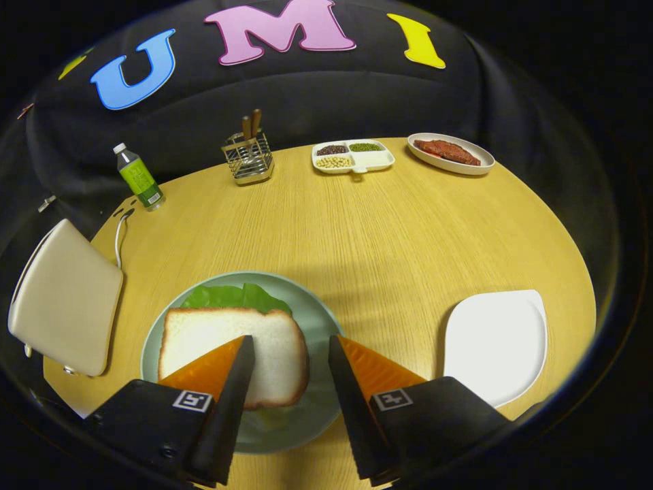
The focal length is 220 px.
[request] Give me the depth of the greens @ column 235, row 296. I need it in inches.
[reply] It's roughly 7.3 in from the lens.
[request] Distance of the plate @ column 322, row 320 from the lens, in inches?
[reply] 7.0 in.
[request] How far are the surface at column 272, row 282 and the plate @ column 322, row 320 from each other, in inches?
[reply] I get 2.4 in.
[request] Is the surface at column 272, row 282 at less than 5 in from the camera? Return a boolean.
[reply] false
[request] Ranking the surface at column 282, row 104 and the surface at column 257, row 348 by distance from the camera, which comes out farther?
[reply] The surface at column 282, row 104 lies farther out.
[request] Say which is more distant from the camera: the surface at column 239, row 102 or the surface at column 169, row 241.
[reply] The surface at column 239, row 102, by depth.
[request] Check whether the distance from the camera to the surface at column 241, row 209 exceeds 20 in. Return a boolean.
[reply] false
